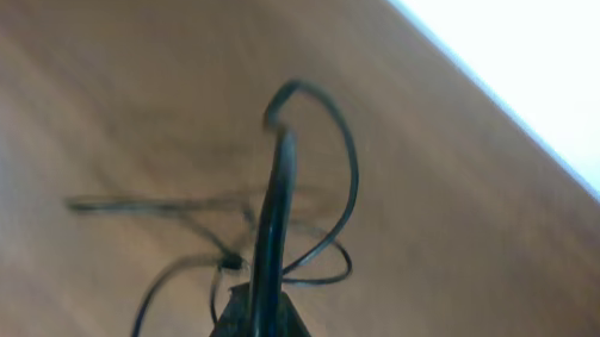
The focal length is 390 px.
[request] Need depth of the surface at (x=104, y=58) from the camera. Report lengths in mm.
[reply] Around 476 millimeters.
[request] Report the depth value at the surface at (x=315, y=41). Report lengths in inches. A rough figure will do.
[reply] The camera is 22 inches from the surface at (x=315, y=41).
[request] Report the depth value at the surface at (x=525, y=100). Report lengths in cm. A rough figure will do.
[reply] 56 centimeters from the camera.
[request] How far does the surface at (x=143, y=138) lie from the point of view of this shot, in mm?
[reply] The depth is 467 millimeters.
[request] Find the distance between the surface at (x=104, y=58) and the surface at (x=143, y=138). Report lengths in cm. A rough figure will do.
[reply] 12 centimeters or so.
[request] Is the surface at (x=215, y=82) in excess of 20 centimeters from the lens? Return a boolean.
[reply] true
